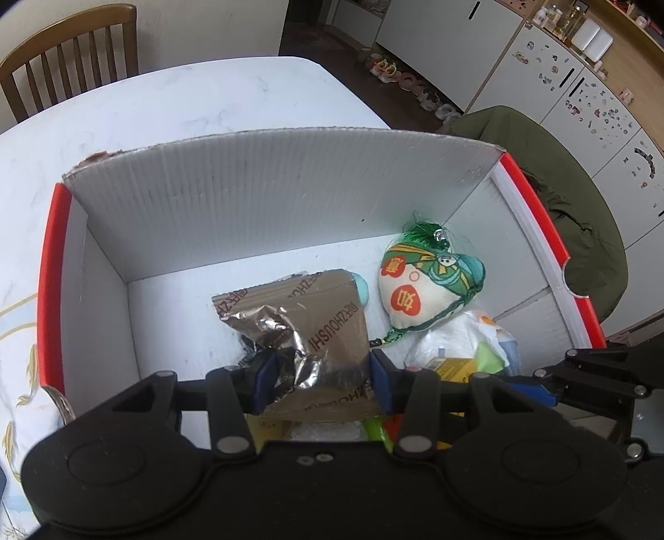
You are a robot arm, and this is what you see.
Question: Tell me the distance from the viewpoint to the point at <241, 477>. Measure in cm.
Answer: Around 5.0cm

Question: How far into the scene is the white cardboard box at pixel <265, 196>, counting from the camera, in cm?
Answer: Around 17.0cm

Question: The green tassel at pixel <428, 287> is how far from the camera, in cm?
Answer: Around 18.8cm

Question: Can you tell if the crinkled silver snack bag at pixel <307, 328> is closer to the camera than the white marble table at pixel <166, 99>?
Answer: Yes

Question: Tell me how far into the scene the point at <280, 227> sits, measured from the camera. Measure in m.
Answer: Around 0.201m

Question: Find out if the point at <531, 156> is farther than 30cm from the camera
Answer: Yes

